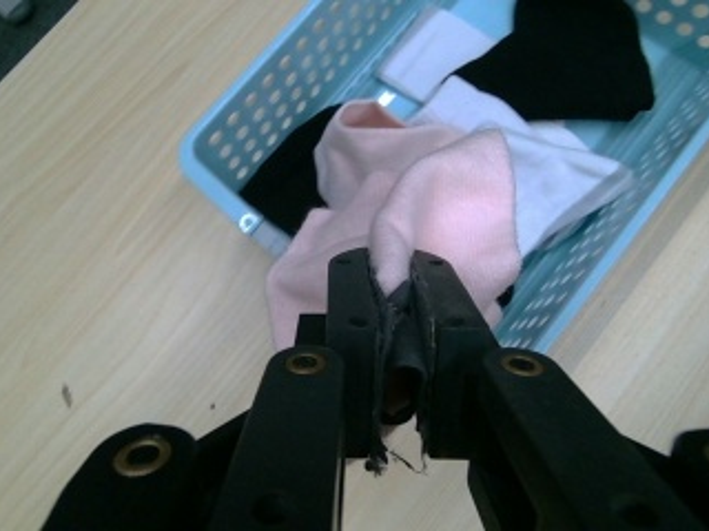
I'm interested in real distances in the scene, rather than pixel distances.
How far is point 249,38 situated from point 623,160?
282 millimetres

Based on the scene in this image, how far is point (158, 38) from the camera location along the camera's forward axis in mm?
372

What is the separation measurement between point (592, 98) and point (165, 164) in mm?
294

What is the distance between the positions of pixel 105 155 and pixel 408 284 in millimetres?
325

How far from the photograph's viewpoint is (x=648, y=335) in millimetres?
300

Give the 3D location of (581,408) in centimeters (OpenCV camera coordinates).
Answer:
(2.9, 1.8, 6.2)

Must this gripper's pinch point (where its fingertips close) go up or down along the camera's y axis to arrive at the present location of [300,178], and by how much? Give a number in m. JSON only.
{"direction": "up", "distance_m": 0.067}

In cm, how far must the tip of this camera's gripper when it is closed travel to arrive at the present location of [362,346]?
3.3

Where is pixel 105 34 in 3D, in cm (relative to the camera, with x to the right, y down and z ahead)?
(-19.9, -18.5, 37.7)

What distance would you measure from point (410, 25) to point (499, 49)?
0.221 feet

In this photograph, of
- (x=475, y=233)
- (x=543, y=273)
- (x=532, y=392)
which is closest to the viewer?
(x=532, y=392)

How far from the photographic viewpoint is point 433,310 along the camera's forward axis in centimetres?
8.7

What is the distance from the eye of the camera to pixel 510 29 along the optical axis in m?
0.346

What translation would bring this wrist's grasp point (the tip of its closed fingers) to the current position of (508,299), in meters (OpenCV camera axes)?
(0.089, 0.014, 0.189)

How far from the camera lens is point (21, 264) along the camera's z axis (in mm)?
340

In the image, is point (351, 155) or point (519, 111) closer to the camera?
point (351, 155)

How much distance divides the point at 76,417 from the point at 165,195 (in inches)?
6.36

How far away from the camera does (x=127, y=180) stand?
348 millimetres

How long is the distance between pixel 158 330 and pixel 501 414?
300mm

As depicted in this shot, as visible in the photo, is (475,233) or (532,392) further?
(475,233)

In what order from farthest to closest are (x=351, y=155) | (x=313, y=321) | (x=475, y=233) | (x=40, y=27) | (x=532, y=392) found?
(x=40, y=27), (x=351, y=155), (x=475, y=233), (x=313, y=321), (x=532, y=392)

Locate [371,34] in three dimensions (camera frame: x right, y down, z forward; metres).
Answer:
(0.011, -0.161, 0.335)

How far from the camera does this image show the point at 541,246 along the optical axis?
1.009 feet

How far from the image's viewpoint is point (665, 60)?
0.331 m

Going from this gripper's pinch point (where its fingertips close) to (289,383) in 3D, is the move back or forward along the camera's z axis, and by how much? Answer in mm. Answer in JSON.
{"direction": "back", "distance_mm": 47}

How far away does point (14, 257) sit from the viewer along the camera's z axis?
1.119 feet

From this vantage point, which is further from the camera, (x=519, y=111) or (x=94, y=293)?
(x=94, y=293)
